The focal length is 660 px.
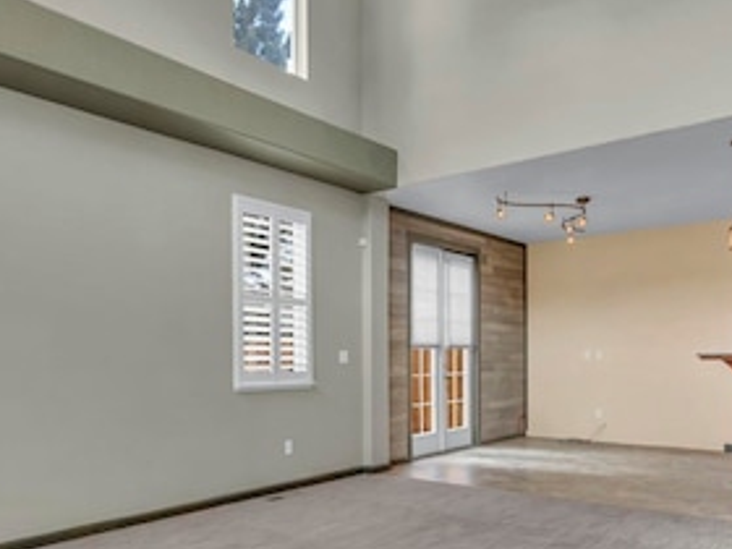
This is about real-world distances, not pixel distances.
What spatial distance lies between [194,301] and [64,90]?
174 cm

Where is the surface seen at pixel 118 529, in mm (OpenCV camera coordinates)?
(-1742, 1790, 4209)

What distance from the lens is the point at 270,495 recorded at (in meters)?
5.41

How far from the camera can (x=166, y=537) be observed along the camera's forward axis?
405 centimetres

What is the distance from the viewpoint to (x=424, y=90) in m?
6.60

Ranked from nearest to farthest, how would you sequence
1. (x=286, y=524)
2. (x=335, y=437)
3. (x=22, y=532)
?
(x=22, y=532)
(x=286, y=524)
(x=335, y=437)

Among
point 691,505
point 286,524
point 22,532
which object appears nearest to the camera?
point 22,532

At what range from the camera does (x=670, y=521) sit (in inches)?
185

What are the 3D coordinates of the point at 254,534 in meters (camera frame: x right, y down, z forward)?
(-0.76, 1.76, 4.14)

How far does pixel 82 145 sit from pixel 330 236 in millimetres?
2689

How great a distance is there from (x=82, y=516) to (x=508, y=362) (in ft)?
21.5

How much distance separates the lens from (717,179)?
21.7ft

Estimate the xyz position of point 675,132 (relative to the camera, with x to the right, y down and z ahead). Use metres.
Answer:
(2.22, -0.98, 5.34)

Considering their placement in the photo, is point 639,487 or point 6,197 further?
point 639,487

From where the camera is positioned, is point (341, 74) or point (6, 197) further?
point (341, 74)

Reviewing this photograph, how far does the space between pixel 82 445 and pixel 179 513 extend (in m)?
0.99

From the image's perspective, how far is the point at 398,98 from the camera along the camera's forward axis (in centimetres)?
676

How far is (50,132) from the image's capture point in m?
4.25

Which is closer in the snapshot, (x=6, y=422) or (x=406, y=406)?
(x=6, y=422)

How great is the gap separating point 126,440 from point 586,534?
320cm

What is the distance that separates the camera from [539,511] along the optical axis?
16.2 ft

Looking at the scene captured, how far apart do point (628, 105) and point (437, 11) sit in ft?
6.93

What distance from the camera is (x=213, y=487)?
4999 mm
